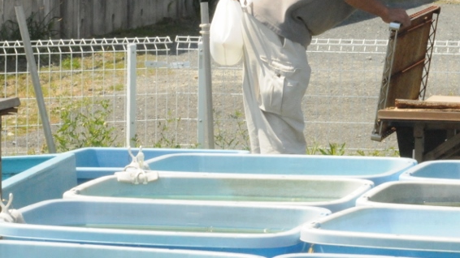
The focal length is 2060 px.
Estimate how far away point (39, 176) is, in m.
6.122
